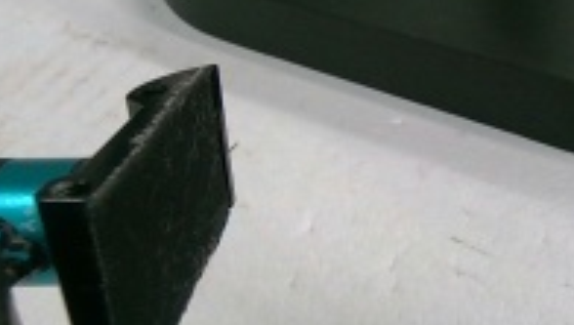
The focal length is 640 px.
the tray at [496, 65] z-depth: 19.0cm
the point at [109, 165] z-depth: 8.2cm
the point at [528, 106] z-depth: 19.3cm
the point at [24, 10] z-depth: 30.2cm
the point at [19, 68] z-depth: 27.2cm
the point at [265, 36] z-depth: 24.5cm
